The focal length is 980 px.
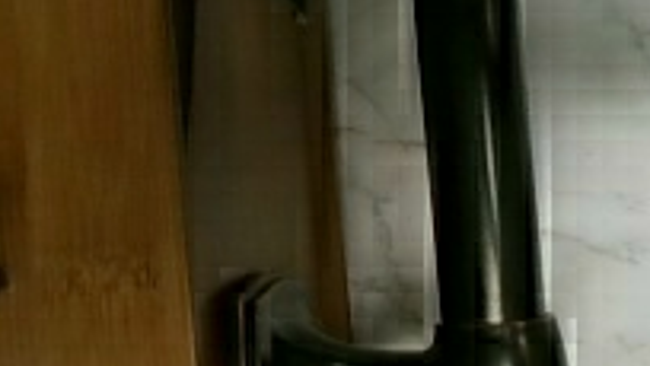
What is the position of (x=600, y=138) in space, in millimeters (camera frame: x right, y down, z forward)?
(76, -12, 269)

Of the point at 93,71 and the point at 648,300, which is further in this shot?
the point at 648,300

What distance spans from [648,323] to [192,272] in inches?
5.99

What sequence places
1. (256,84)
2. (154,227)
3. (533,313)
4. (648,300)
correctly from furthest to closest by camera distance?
1. (648,300)
2. (256,84)
3. (533,313)
4. (154,227)

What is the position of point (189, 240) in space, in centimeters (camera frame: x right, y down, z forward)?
(-2.2, 1.0, 16.4)

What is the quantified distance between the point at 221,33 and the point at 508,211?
66 millimetres

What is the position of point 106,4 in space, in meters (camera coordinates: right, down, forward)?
(-0.036, -0.029, 0.165)

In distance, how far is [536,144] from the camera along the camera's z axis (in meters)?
0.27

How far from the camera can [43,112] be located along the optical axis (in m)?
0.17

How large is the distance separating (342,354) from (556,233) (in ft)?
0.32

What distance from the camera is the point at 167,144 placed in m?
0.16

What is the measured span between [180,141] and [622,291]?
15.3 centimetres

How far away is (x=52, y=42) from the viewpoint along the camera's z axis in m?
0.17

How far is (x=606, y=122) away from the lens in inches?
10.58

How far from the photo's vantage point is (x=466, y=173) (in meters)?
0.19

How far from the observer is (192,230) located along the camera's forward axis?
167mm

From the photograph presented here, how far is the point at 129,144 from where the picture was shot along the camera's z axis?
0.16 metres

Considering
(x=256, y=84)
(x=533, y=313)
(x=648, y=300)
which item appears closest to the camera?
(x=533, y=313)

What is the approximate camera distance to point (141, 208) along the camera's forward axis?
0.16 m

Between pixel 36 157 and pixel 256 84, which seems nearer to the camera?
pixel 36 157

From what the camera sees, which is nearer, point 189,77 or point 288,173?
point 189,77

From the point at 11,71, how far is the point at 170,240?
1.57 inches

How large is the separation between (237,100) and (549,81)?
0.11 m
